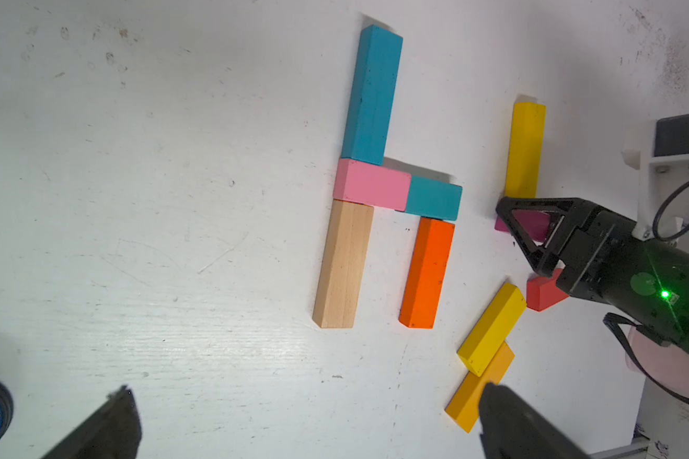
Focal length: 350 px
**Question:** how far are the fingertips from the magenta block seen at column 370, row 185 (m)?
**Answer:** 0.181

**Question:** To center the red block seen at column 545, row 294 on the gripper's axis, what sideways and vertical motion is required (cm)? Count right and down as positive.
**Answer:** +25.2, +16.6

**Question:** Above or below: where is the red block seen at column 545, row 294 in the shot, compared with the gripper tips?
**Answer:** above

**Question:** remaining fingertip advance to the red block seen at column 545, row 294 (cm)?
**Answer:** 24.0

